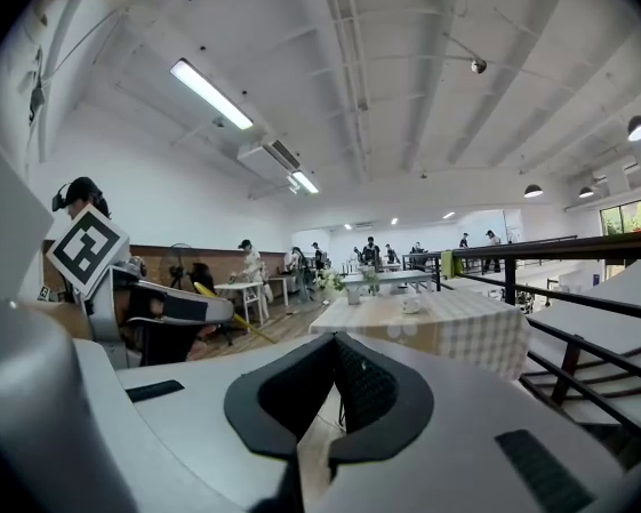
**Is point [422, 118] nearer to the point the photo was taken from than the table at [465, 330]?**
no

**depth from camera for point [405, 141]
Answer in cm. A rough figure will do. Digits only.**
298

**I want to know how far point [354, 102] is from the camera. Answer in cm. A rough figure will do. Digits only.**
191

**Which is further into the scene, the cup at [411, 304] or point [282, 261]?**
point [282, 261]

